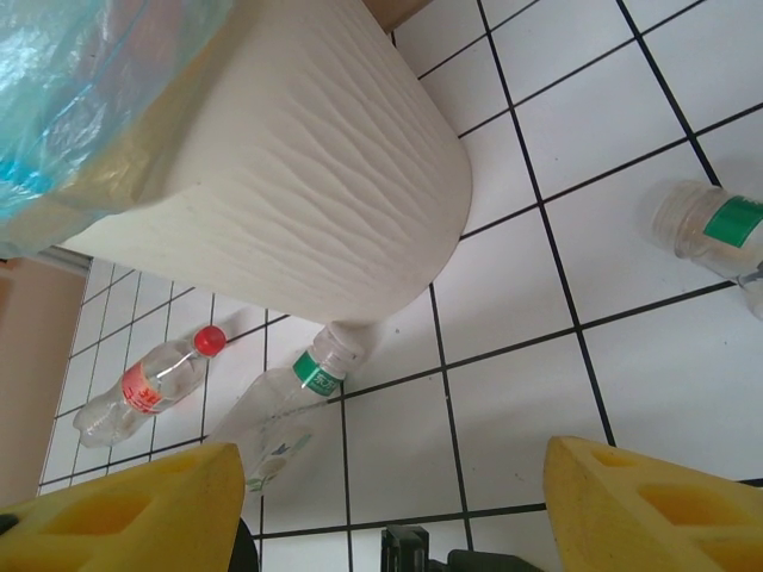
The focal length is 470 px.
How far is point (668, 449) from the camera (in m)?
0.25
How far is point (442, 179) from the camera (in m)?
0.34
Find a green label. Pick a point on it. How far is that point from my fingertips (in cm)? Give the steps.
Where the fingertips would meet: at (391, 464), depth: about 9.3 cm
Green label: at (740, 213), depth: about 22.6 cm
Ahead = object depth - fingertip depth = 22.6 - 9.3 = 13.3 cm
Right of the fingertips: about 17.3 cm
Down from the fingertips: about -7.2 cm
Total distance = sqrt(ahead^2 + right^2 + down^2) = sqrt(13.3^2 + 17.3^2 + (-7.2)^2) = 23.0 cm
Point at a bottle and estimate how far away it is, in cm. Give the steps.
Location: (171, 370)
Opposite edges: (135, 364), (167, 408)
Size in pixels = sqrt((167 - 135)^2 + (408 - 364)^2) = 54 px
True size: about 6.0 cm
Distance = focal length * true size / size in pixels = 470 * 6.0 / 54 = 52.2 cm
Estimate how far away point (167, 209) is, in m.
0.23
